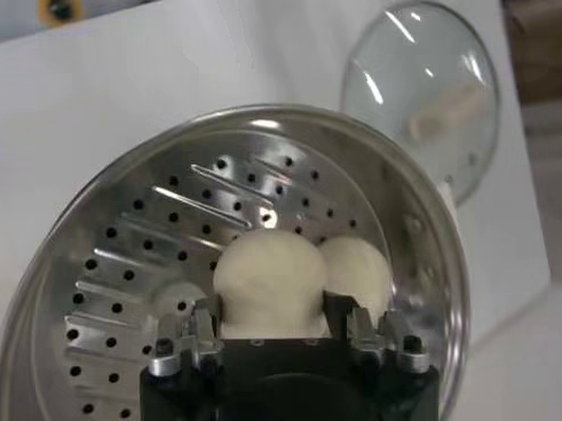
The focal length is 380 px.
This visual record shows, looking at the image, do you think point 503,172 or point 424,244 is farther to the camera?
point 503,172

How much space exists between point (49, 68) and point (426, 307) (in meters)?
0.39

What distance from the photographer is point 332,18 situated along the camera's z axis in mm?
472

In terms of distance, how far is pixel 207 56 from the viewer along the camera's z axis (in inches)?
15.93

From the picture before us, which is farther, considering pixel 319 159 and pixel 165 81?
pixel 165 81

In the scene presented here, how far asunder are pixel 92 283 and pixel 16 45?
247 mm

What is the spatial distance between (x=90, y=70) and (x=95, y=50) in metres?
0.02

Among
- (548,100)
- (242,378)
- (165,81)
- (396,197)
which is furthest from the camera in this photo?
(548,100)

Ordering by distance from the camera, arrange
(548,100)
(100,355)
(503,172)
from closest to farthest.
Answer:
(100,355)
(503,172)
(548,100)

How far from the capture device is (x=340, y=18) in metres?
0.48

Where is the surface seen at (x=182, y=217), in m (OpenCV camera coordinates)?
(-0.068, 0.005, 0.255)

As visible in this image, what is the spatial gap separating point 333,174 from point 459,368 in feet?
0.57

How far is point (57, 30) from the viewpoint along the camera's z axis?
1.114 ft

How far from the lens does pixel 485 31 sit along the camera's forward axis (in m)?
0.59

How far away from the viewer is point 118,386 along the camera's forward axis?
0.24m

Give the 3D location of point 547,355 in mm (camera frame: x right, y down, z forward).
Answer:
(395, 215, 574)

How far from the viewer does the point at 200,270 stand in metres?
0.26

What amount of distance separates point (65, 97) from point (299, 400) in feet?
1.14

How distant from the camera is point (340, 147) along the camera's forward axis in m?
0.28

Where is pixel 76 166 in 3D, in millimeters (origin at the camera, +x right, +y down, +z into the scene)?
(-198, -42, 352)

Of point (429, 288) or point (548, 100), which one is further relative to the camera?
point (548, 100)

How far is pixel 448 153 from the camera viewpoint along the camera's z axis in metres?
0.57

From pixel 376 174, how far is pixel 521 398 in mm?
445
